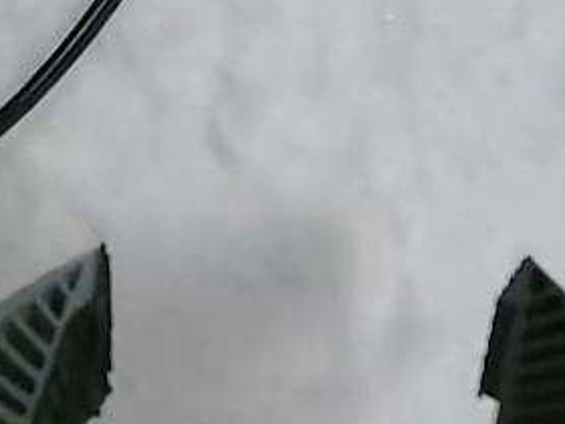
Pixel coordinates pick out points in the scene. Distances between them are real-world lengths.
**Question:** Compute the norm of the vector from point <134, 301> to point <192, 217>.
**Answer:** Estimated: 0.7 inches.

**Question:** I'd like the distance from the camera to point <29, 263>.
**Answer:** It's roughly 6.1 inches from the lens.

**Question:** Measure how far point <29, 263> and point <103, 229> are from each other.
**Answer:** Looks like 0.6 inches.

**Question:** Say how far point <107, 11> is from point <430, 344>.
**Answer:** It comes to 2.9 inches.

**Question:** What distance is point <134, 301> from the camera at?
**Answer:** The camera is 6.0 inches from point <134, 301>.

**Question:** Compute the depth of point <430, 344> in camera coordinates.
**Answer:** I'd say 5.9 inches.

